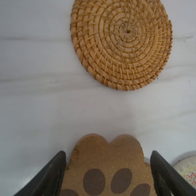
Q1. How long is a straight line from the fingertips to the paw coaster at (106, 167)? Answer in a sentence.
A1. Measured at the fingertips, my distance to the paw coaster at (106, 167) is 0.7 inches.

